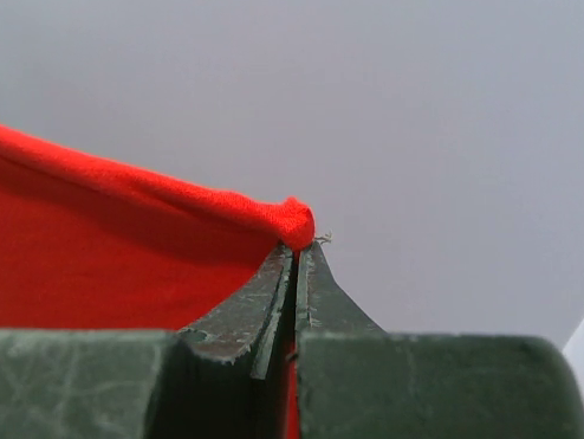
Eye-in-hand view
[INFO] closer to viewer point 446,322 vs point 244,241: Point 244,241
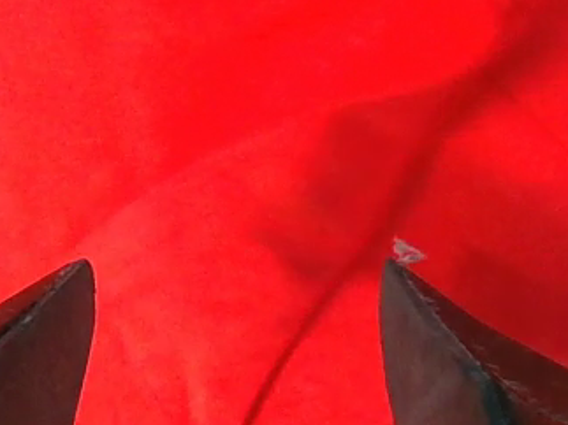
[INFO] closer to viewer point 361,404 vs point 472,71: Point 472,71
